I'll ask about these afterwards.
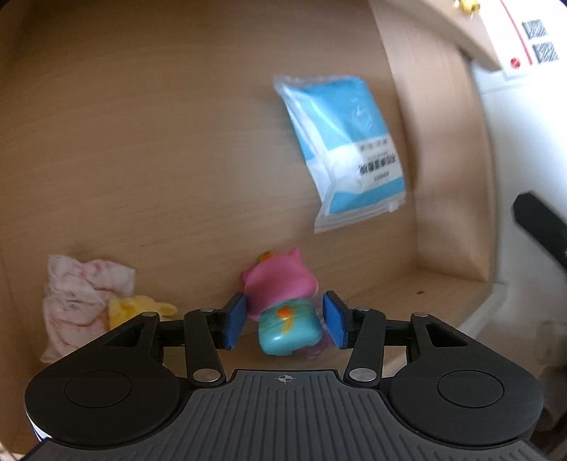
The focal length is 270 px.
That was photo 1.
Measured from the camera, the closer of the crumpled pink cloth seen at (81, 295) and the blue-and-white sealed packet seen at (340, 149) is the crumpled pink cloth.
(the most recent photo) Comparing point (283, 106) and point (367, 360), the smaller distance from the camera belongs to point (367, 360).
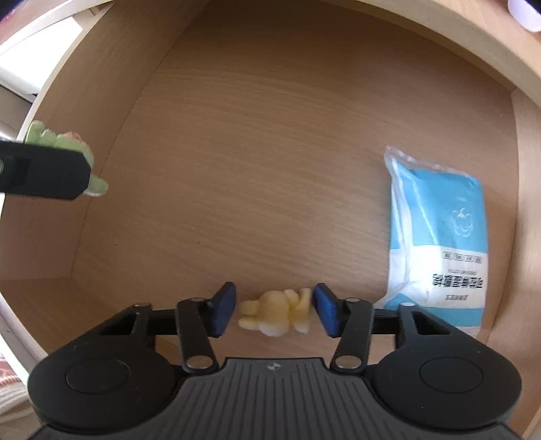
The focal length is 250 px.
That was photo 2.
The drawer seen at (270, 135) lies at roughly 6.9 inches from the camera.
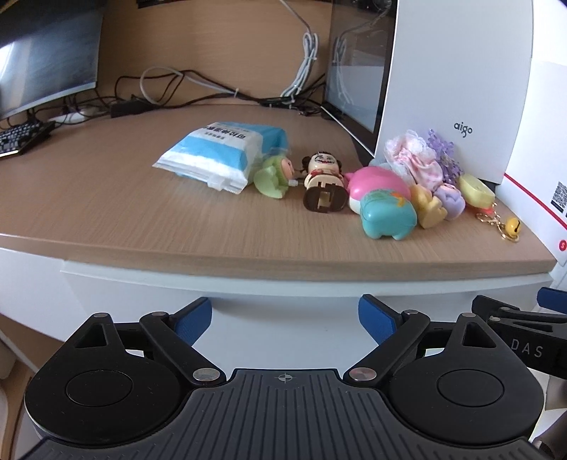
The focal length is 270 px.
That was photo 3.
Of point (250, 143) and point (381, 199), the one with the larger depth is point (250, 143).
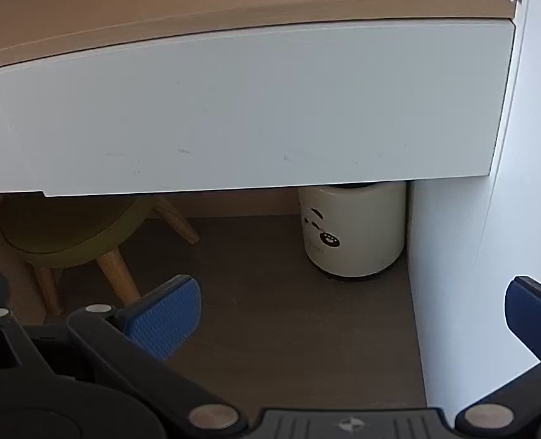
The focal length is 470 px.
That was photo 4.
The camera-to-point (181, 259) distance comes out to 48.4 inches.
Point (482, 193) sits 17.3 inches from the camera.
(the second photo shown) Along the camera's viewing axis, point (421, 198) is 5.4 inches out.
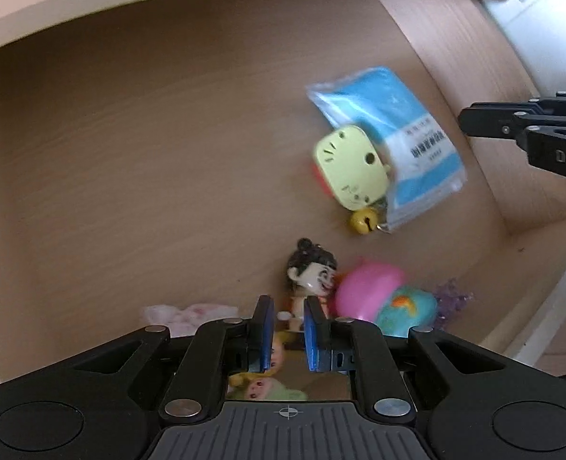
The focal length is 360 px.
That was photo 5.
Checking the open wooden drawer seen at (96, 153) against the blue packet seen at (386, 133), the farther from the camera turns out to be the blue packet.
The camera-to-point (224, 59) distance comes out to 9.7 inches.
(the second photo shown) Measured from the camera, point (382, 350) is 5.2 inches away.
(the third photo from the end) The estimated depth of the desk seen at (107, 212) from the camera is 7.0 inches.
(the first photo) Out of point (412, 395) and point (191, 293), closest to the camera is point (412, 395).
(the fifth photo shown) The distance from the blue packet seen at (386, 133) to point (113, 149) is 7.3 inches.
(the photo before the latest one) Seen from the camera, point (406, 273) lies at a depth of 43.2 inches.
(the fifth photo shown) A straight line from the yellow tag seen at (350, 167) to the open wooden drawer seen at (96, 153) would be 6.6 inches long.
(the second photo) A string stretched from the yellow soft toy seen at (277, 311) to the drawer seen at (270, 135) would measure 4.8 inches.
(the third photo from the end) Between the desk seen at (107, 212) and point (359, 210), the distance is 7.9 inches.
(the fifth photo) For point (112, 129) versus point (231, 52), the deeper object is point (231, 52).
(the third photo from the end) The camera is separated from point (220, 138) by 8.8 inches.
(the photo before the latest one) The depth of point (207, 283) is 46.1 inches.
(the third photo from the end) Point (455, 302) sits 6.5 inches from the camera.
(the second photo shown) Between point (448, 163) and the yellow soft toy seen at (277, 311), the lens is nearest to the yellow soft toy seen at (277, 311).
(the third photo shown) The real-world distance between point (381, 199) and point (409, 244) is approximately 1.6 inches.
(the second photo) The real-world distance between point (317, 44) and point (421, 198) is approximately 6.2 inches.
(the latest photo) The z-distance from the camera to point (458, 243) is 11.2 inches.
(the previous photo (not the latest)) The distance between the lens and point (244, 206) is 49.4 inches.
